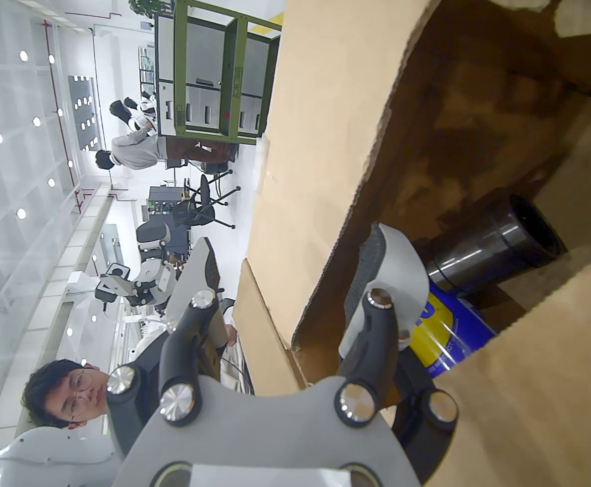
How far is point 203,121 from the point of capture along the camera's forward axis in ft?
5.036

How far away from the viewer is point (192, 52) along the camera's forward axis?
128.8 cm

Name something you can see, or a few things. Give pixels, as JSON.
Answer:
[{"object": "box", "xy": [312, 150]}]

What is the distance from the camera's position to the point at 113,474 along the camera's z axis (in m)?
0.338

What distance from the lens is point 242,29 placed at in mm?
1096

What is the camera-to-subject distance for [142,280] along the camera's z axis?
350 millimetres

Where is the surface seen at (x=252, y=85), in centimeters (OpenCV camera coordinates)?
(-29.8, -106.7, 153.8)

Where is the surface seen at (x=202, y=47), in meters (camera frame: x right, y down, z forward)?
(-0.547, -1.157, 1.291)

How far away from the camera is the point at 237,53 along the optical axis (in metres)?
1.156

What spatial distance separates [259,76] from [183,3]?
61.2 cm

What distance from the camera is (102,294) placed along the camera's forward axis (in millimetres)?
370

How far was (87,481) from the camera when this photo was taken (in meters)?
0.315
